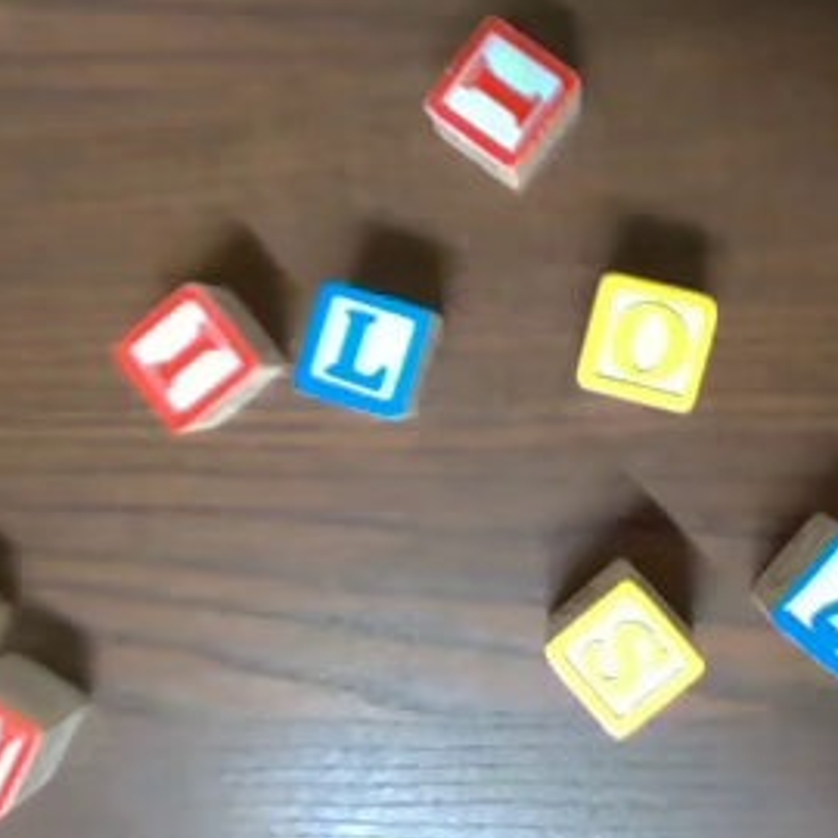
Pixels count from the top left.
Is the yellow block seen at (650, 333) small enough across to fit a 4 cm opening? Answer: yes
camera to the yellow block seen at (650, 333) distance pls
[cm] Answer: Looking through the camera, the yellow block seen at (650, 333) is about 25.2 cm away.
